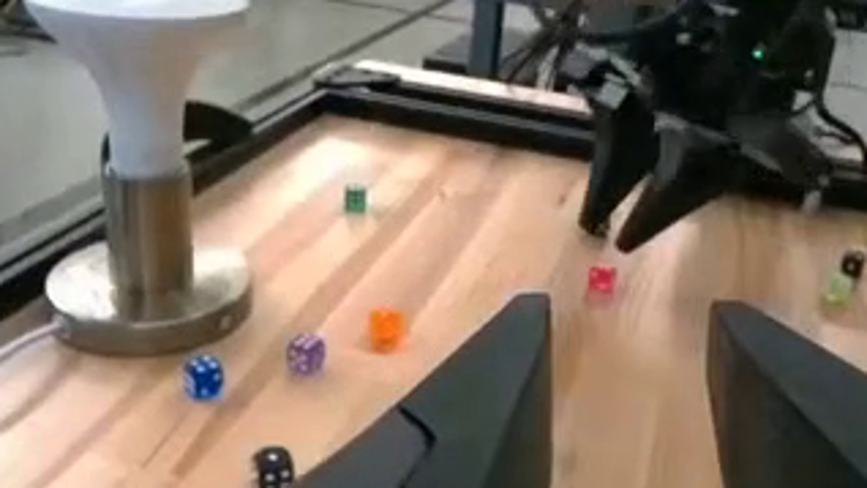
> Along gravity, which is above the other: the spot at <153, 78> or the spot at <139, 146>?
It's the spot at <153, 78>.
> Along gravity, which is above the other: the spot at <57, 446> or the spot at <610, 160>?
It's the spot at <610, 160>.
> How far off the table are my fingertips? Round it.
The tips are 19 centimetres up.
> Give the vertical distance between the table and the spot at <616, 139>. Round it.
It's 7 centimetres up.
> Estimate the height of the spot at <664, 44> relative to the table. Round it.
It's 13 centimetres up.
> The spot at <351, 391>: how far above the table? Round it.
It's 0 centimetres up.
